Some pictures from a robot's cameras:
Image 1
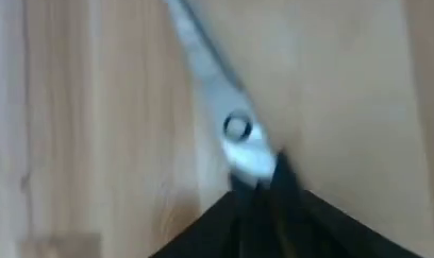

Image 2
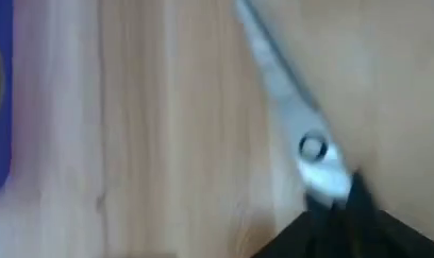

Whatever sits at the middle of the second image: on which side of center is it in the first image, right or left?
left
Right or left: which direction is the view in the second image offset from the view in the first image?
left
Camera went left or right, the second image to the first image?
right
